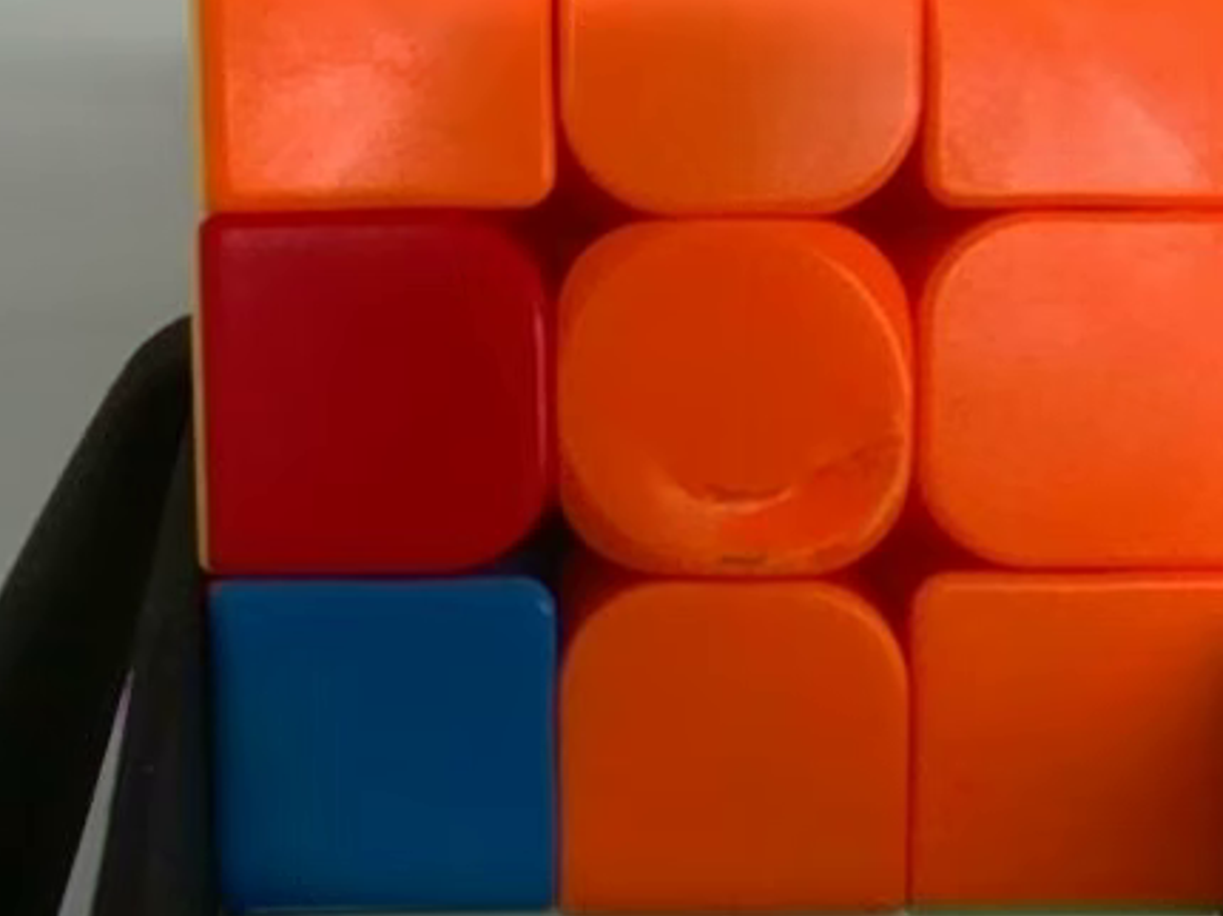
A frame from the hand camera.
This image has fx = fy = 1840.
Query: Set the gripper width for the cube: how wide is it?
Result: 2.0 centimetres.
